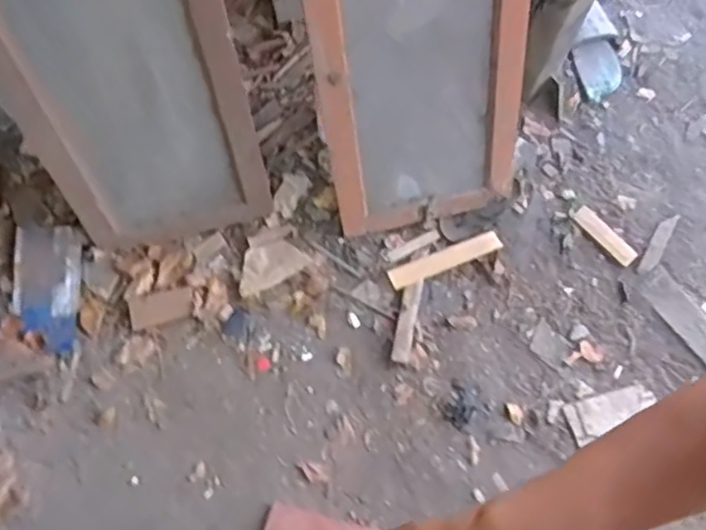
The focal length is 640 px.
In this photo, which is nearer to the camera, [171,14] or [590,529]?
[590,529]

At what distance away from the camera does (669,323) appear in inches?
62.84

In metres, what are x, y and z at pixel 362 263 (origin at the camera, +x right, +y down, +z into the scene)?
(0.025, -0.003, 1.684)

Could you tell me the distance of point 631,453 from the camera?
0.401 m

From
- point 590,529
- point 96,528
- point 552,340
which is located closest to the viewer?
point 590,529

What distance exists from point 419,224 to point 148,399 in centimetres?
80.4

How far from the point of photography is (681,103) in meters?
1.842

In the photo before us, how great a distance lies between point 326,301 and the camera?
165.6cm

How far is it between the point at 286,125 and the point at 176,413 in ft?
2.672

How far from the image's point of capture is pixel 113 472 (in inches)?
57.36

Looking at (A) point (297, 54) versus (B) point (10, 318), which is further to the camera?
(A) point (297, 54)

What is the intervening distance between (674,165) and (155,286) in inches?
56.43

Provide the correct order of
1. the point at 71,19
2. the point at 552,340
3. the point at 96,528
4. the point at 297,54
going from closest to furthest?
the point at 71,19, the point at 96,528, the point at 552,340, the point at 297,54

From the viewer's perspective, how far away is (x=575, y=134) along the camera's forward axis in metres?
1.799

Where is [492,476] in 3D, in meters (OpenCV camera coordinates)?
(0.316, 0.478, 1.457)

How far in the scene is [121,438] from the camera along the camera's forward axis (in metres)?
1.488

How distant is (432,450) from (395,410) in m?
0.123

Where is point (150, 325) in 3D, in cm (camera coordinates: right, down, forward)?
(-50.7, 15.0, 161.4)

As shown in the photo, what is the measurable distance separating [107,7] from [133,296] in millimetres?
743

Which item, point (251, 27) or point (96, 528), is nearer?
point (96, 528)

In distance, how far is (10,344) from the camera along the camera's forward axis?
154.1cm

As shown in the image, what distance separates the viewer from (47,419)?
4.929 feet

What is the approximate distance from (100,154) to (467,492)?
1115 mm
